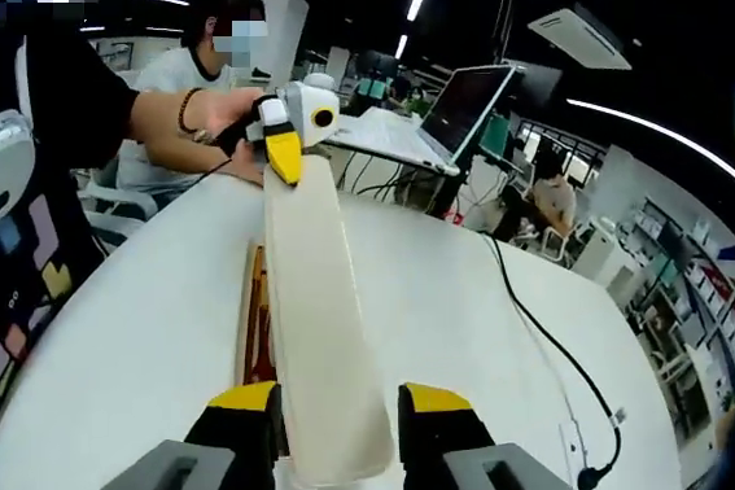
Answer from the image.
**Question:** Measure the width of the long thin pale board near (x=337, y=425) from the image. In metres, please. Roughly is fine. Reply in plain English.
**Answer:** Measured across, the long thin pale board near (x=337, y=425) comes to 0.04m.

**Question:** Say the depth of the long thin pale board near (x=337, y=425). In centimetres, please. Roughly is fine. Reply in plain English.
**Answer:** The long thin pale board near (x=337, y=425) appears at a camera distance of 11cm.

